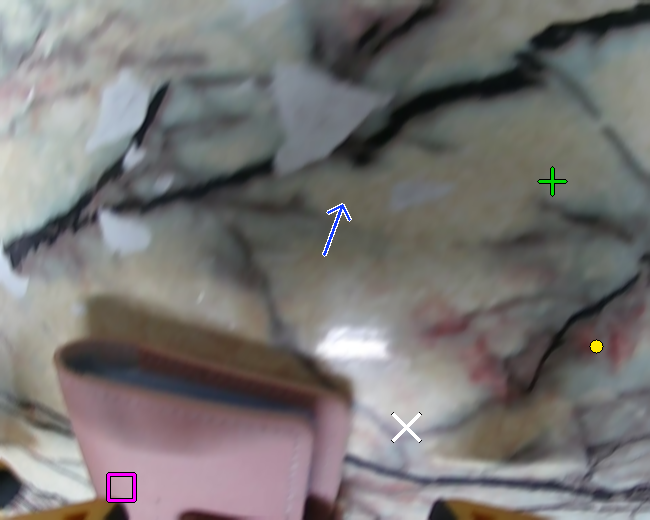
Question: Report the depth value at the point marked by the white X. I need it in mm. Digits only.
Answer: 107

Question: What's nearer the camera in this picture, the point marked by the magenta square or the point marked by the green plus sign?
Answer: point marked by the green plus sign

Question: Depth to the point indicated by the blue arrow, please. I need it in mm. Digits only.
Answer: 92

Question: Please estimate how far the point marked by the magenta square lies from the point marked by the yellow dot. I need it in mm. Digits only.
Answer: 132

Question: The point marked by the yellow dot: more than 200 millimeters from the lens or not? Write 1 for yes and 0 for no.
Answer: 0

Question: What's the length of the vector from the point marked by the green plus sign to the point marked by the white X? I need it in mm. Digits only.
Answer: 67

